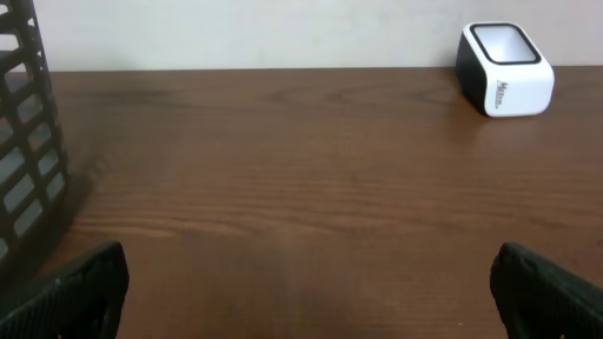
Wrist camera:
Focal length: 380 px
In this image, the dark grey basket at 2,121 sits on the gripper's left.
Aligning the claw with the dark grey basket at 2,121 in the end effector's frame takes 0.21 m left and 0.04 m down.
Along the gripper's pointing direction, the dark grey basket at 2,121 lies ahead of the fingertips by 0.16 m.
